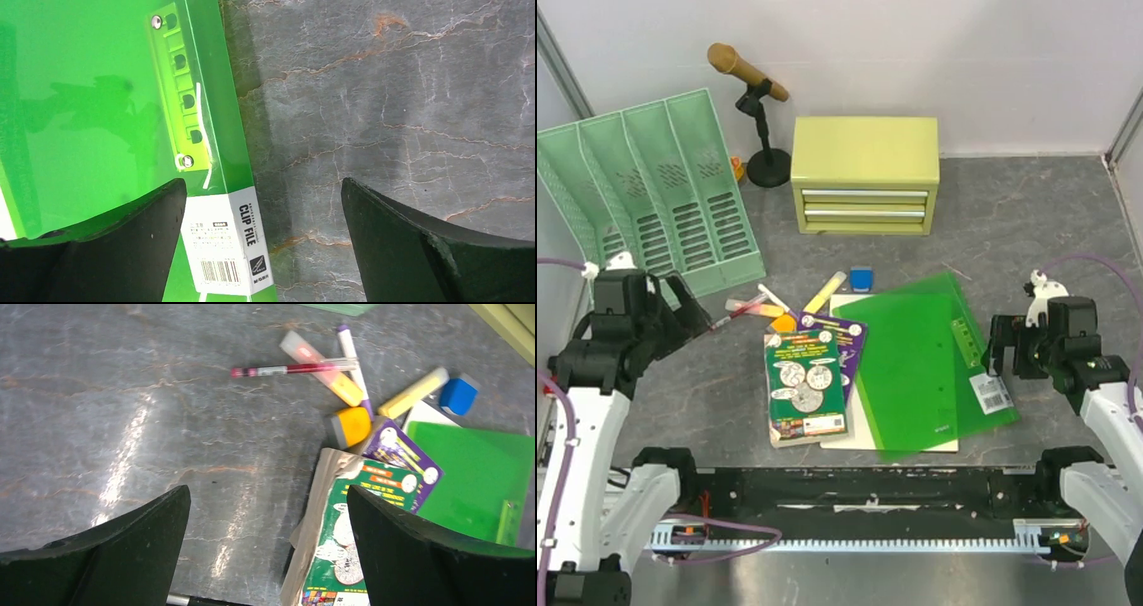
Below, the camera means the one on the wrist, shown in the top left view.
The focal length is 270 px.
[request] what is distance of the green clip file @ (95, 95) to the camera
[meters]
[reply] 0.199
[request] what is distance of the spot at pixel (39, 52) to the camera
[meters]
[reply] 0.210
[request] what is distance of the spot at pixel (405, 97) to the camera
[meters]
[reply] 0.172
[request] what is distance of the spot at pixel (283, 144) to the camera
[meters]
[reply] 0.194
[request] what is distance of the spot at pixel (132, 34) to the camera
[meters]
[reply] 0.176
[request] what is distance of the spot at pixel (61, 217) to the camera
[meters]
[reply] 0.238
